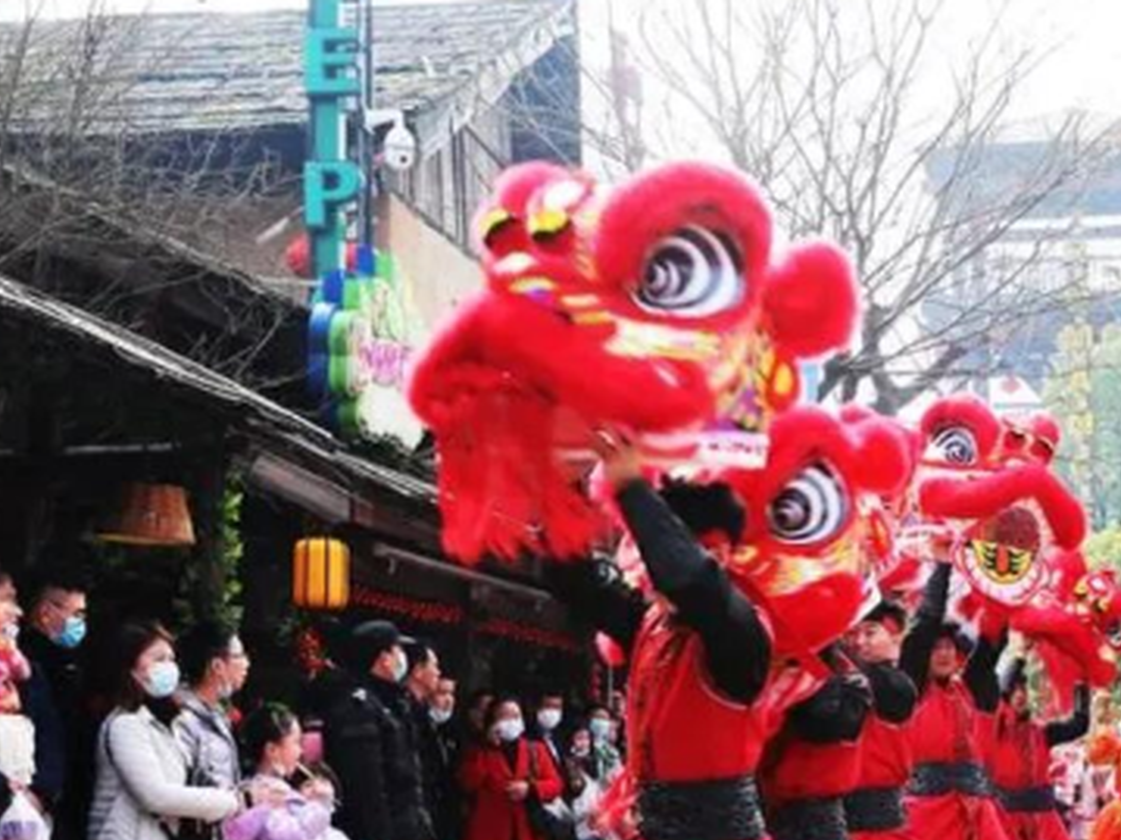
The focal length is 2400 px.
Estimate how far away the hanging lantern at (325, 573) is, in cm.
1196.9
